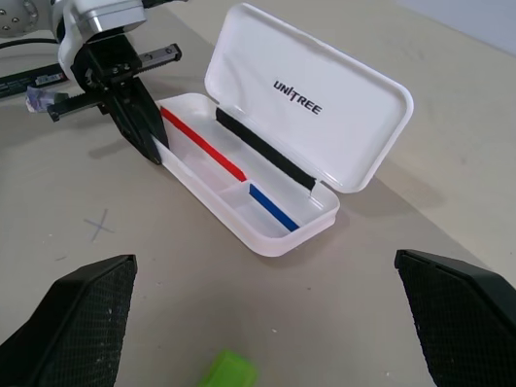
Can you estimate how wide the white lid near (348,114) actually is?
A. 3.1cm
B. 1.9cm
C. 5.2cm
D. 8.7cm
D
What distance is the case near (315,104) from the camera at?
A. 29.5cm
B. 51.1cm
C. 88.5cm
A
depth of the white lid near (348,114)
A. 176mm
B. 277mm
B
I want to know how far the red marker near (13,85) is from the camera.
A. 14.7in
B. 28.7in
A
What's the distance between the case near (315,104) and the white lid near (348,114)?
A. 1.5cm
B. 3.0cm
B
